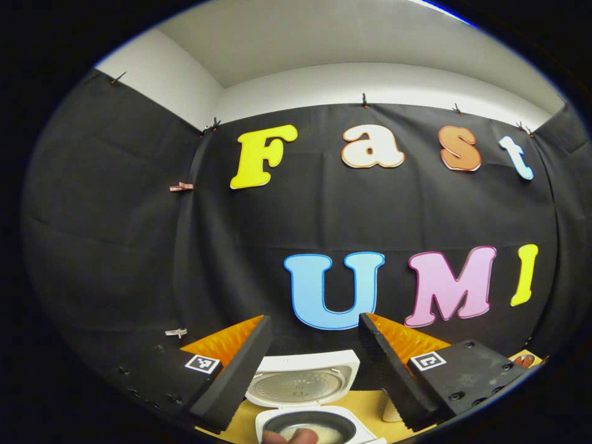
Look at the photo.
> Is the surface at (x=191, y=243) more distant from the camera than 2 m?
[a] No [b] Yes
a
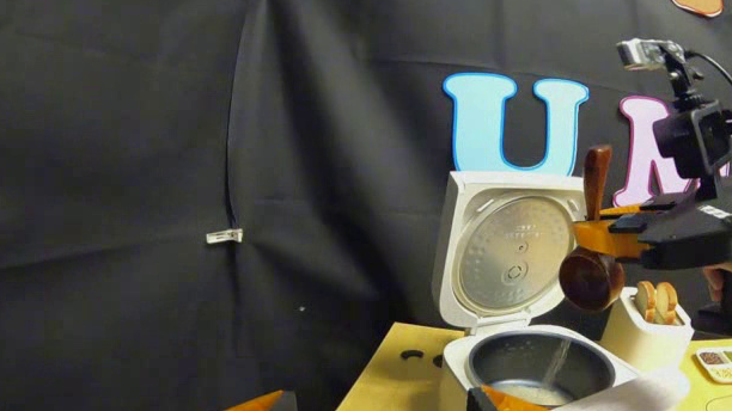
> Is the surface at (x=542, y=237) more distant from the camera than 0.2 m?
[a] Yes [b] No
a
